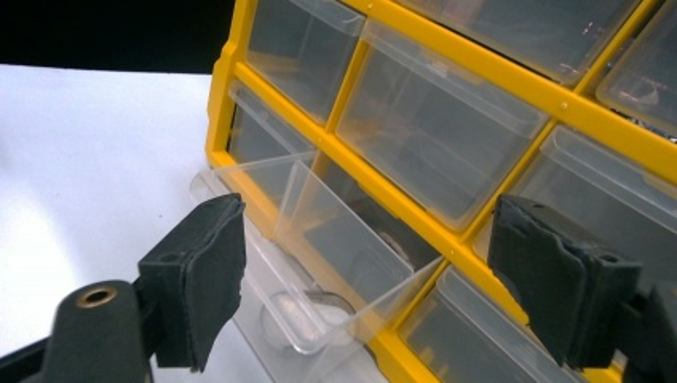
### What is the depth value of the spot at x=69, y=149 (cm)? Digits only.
31.9

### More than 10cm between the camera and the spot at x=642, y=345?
nope

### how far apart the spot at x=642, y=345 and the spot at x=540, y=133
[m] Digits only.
0.123

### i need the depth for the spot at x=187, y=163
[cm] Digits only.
36.2

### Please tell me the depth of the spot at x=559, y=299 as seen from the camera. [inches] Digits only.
2.9

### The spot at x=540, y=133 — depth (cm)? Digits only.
16.3

